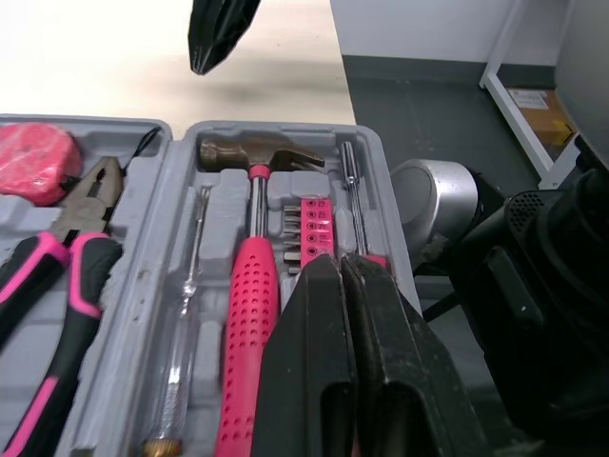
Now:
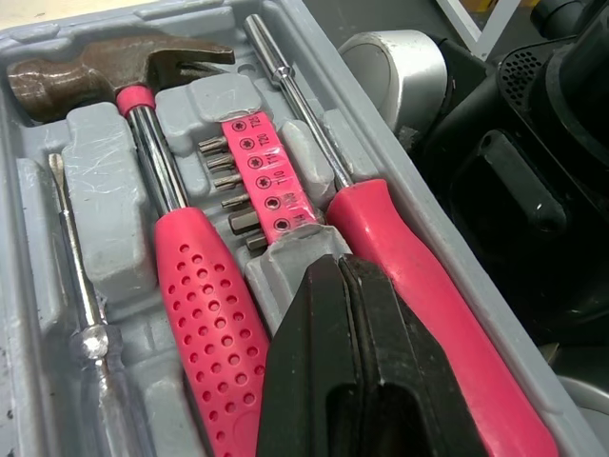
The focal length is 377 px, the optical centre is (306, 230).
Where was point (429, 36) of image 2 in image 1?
[468, 169]
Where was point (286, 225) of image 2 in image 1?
hidden
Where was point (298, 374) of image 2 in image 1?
on the gripper
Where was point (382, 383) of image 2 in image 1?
on the gripper
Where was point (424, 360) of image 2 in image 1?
on the gripper
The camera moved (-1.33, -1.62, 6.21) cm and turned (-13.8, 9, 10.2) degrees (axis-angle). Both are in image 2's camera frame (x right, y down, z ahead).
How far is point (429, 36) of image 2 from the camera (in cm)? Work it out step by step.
In image 1: (468, 169)
Lens distortion: small
With the camera's turn undone = (468, 169) rotated by (13.8, -9, -10.2) degrees = (390, 52)
Disparity in x = 390 − 429 = -39 px
Pixels from centre = 390 − 306 = 84 px
Depth = (focal length × move right − pixels from centre × move ahead) ÷ disparity = (377 × (-1.33) − 84 × 6.21) ÷ (-39) = (-501.41 − 521.64) ÷ (-39) = -1023.05 ÷ (-39) = 26.2 cm
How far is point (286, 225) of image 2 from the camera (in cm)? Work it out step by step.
In image 1: hidden, so can't triangulate
Depth by eye ≈ 10.7 cm
